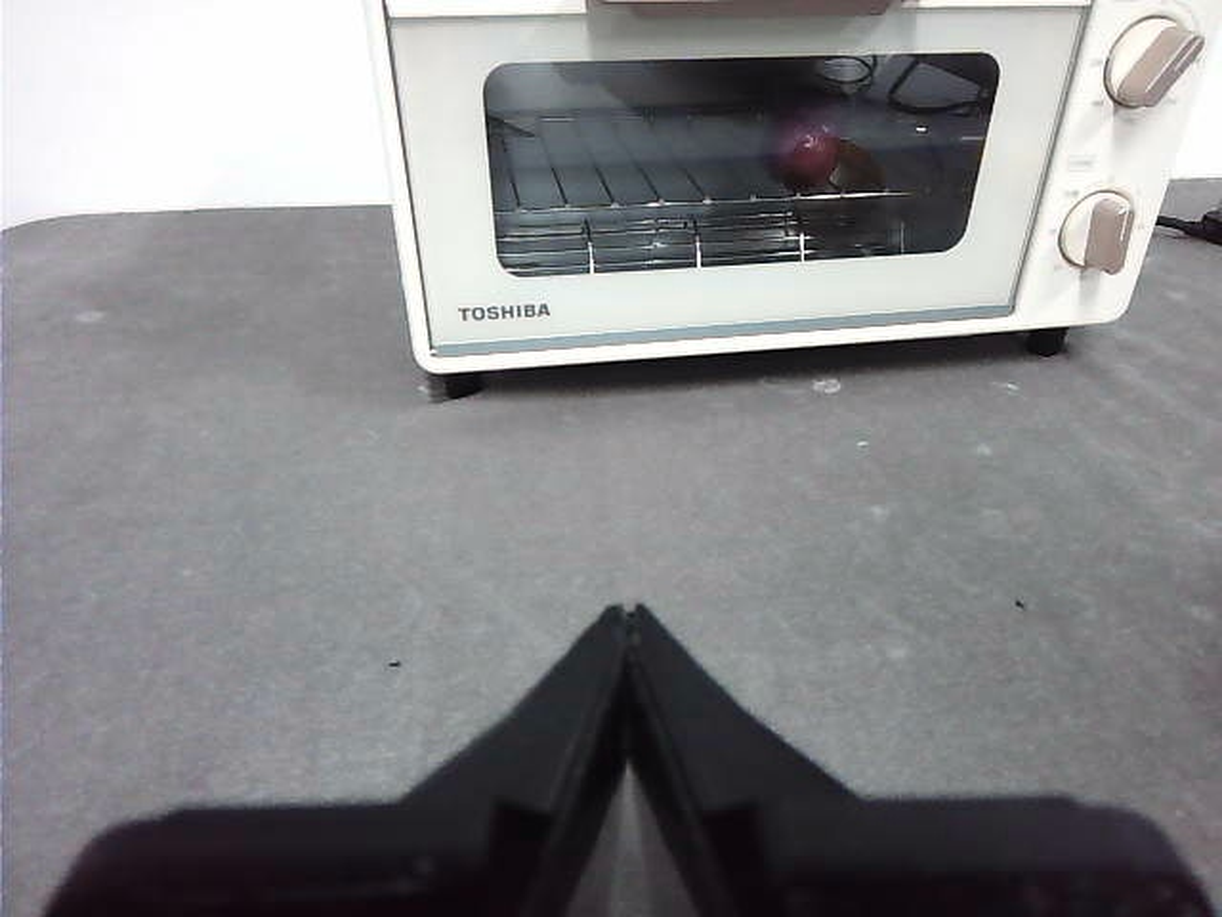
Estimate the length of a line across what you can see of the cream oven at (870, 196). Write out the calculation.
Physical size ≈ 34.9 cm
Edge pixels: (394, 196), (1161, 196)
Size in pixels = 1161 - 394 = 767 px
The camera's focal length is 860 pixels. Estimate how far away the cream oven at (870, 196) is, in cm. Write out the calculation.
Depth = focal length * physical size / size in pixels = 860 * 34.9 / 767 = 39.1 cm
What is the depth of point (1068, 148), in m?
0.391
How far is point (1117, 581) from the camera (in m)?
0.324
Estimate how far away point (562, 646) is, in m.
0.294
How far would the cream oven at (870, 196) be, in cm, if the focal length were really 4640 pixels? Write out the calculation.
Depth = focal length * physical size / size in pixels = 4640 * 34.9 / 767 = 211.1 cm
